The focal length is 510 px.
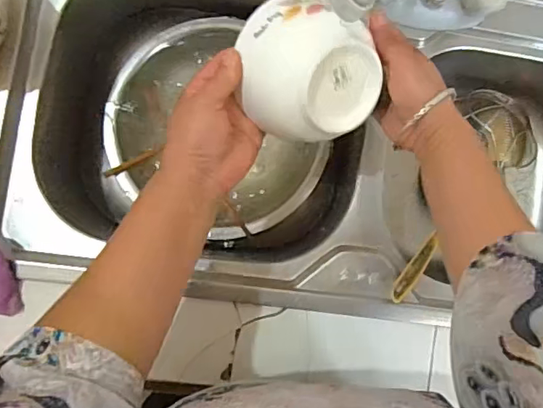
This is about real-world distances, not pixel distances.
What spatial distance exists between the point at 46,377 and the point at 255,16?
291 mm

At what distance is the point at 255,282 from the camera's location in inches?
22.09

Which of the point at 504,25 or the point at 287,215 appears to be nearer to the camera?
the point at 504,25

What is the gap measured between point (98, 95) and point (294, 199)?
0.294 meters

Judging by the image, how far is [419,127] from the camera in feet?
1.358

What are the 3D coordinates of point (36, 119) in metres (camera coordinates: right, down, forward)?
(-0.252, -0.093, 0.572)

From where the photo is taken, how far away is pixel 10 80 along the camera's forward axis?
21.71 inches

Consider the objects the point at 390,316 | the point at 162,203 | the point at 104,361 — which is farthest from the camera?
the point at 390,316

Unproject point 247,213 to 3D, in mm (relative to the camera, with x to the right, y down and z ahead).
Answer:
(-29, 10, 667)

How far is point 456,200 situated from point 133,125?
43.3 cm

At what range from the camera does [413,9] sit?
539 mm

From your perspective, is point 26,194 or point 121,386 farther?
point 26,194

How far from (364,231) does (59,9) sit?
45.5 centimetres

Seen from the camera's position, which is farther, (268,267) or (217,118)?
(268,267)

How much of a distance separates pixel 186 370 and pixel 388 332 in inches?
8.51

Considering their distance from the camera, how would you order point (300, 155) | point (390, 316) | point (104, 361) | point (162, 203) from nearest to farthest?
point (104, 361) → point (162, 203) → point (390, 316) → point (300, 155)

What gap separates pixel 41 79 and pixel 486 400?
20.90 inches

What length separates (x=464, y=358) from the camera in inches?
14.01

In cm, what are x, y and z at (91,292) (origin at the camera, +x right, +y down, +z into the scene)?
(-11.7, 5.7, 35.1)

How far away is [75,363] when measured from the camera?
0.333 m

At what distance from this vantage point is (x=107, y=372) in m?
0.342

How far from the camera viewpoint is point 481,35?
576mm

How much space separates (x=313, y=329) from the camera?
21.91 inches
